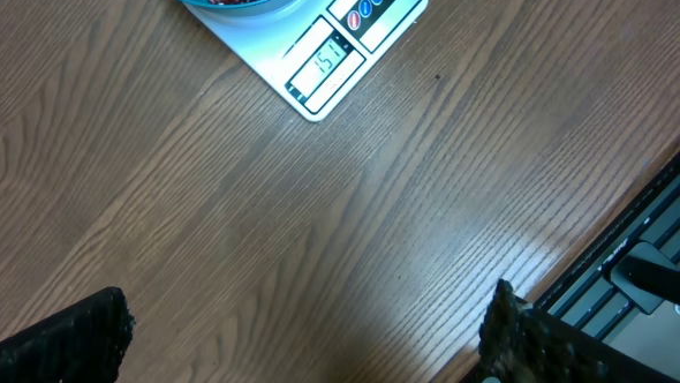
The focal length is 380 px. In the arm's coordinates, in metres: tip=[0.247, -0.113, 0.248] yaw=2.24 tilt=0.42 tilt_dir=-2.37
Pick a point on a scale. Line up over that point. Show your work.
Scale: at (315, 43)
Spot straight below the gripper: (324, 202)
Gap right in the image ≈ -0.009 m
Gap up in the image ≈ 0.141 m
Image right, in the arm's axes = (cos(yaw), sin(yaw)) = (cos(2.24), sin(2.24)) = (-0.620, 0.784)
Image up, in the arm's axes = (-sin(yaw), cos(yaw)) = (-0.784, -0.620)
Move = gap right × image right + gap up × image up = -0.009 × (-0.620, 0.784) + 0.141 × (-0.784, -0.620) = (-0.105, -0.094) m
New position = tip + move = (0.247, -0.113) + (-0.105, -0.094) = (0.142, -0.207) m
Distance to move = √((-0.105)² + (-0.094)²) = 0.141 m
Lined up to begin with (within 0.02 m)? 0.141 ≥ 0.02, so no
